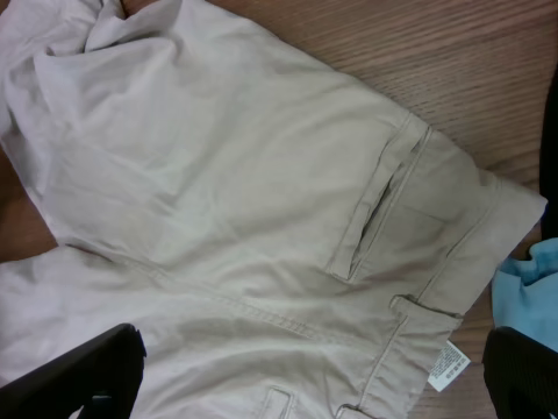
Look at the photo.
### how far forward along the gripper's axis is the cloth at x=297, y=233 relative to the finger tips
Around 20.1cm forward.

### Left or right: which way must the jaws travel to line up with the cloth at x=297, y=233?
That's left.

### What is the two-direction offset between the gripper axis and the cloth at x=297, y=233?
The gripper should go 1.4cm left and 7.6cm down.

